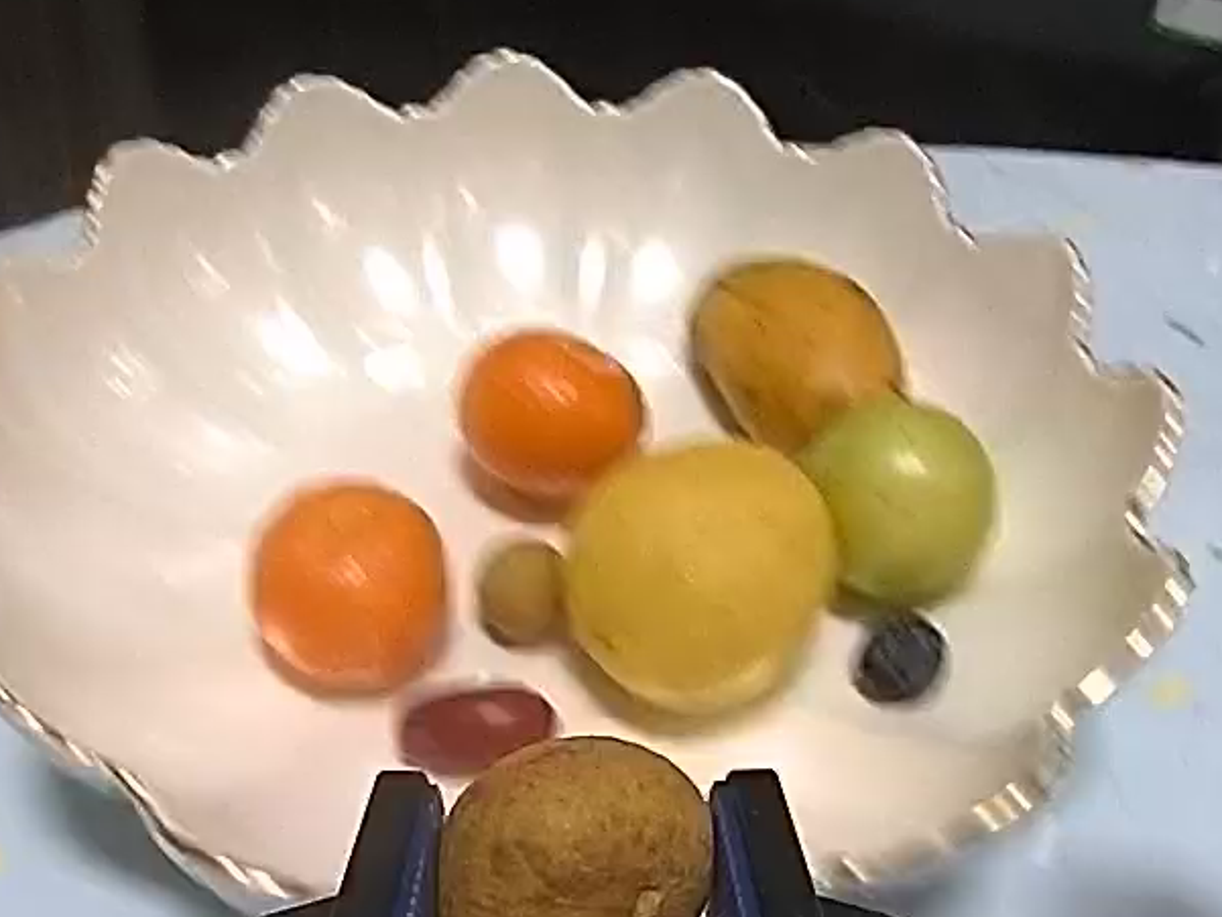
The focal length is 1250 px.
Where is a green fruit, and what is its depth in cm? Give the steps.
Location: (897, 470)
Opposite edges: (872, 400), (945, 597)
Apparent span = sqrt((945 - 872)**2 + (597 - 400)**2) = 210 px
Physical span ~ 4.8 cm
Depth = focal length * physical span / apparent span = 1250 * 4.8 / 210 = 28.6 cm
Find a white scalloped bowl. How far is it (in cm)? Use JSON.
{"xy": [255, 324], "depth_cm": 33.4}
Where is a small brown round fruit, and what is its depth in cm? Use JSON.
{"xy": [582, 846], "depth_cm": 10.6}
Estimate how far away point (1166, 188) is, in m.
0.466
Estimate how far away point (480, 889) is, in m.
0.108
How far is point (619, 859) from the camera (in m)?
0.106
